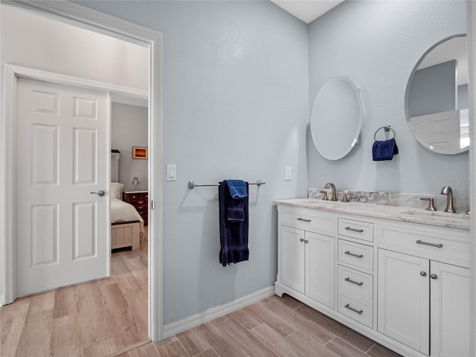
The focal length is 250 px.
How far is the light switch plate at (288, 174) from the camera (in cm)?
253.3
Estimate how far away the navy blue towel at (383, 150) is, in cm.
201.6
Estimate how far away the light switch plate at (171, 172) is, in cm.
180.4
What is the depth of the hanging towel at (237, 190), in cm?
197.2
